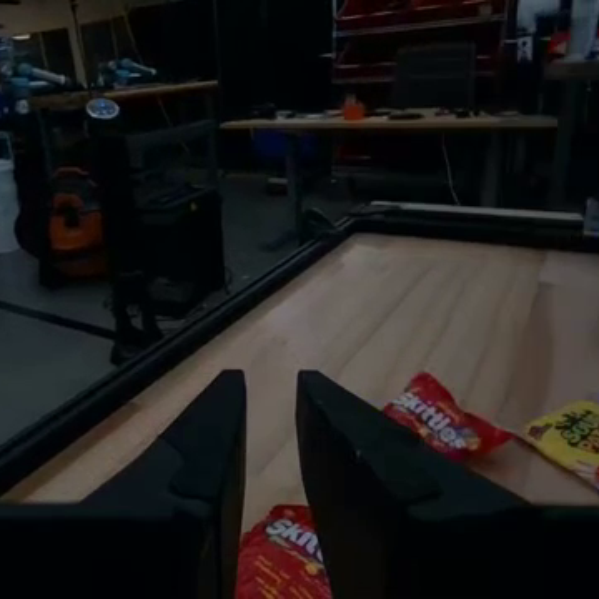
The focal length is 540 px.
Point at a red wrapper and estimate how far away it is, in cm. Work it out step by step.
Location: (451, 430)
Endpoints: (405, 392), (485, 451)
Span in the image = sqrt((485 - 405)**2 + (451 - 392)**2) = 99 px
Physical span ~ 6.2 cm
Distance = focal length * physical span / span in the image = 540 * 6.2 / 99 = 33.8 cm
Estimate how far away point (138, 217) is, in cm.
219.9
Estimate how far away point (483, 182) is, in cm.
293.2
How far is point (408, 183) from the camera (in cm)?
338.2
